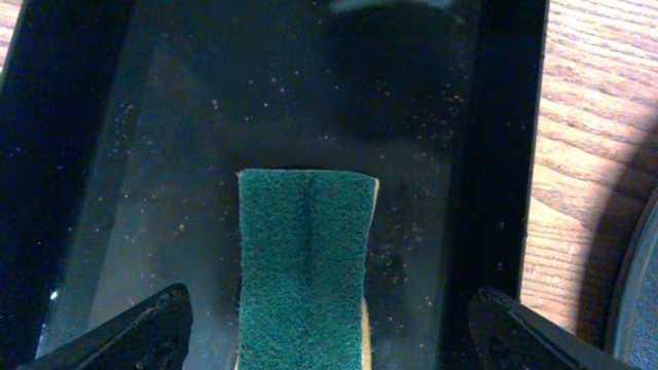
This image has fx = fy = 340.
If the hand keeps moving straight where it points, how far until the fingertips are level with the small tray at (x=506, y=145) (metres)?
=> Approx. 0.054 m
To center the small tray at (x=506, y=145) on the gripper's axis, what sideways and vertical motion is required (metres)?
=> Right 0.070 m, up 0.029 m
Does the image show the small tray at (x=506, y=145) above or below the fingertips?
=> Above
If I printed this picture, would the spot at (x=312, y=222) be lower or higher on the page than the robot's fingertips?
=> Higher
